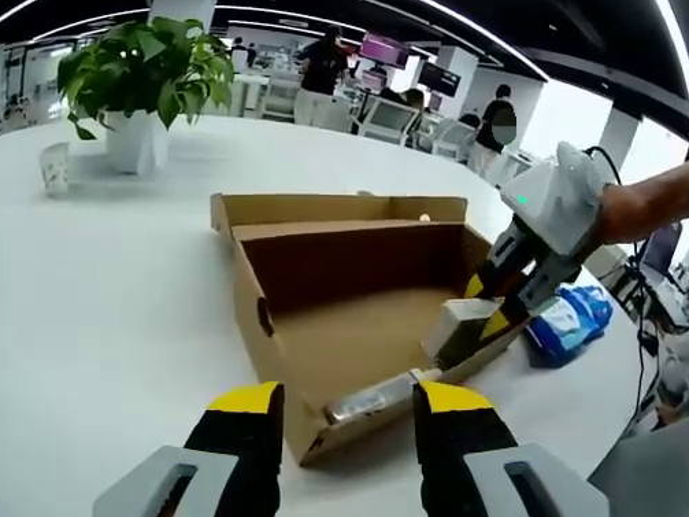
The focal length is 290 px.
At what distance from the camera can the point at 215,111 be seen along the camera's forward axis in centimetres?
252.1

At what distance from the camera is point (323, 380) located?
22.9cm

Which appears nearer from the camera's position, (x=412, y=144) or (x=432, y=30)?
(x=412, y=144)

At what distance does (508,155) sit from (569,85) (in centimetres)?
225.2

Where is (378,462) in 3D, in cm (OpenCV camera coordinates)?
(2.5, 15.6, 18.0)

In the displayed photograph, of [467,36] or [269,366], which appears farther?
[467,36]

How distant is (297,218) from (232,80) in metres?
0.38

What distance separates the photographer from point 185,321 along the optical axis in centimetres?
23.8

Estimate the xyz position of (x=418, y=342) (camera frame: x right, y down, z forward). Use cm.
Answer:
(7.8, 8.9, 29.2)

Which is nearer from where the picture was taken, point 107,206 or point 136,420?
point 136,420

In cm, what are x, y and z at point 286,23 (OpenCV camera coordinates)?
(-125.0, -493.6, 453.7)

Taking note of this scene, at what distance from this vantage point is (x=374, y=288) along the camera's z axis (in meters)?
0.34

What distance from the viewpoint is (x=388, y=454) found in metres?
0.19

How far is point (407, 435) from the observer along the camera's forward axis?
8.04 inches

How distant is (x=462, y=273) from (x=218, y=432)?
0.36 metres

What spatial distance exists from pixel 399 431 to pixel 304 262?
17.0 cm

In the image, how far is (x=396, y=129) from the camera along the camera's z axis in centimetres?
261.9

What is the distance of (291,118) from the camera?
2.85 meters

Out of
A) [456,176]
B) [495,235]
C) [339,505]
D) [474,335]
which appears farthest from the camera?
[456,176]

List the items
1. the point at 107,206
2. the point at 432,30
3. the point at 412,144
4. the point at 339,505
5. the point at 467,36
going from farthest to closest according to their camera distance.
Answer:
the point at 432,30
the point at 467,36
the point at 412,144
the point at 107,206
the point at 339,505

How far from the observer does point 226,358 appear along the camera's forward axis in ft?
0.73

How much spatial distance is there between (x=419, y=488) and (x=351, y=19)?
678.0 centimetres

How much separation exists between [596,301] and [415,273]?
14.47 inches
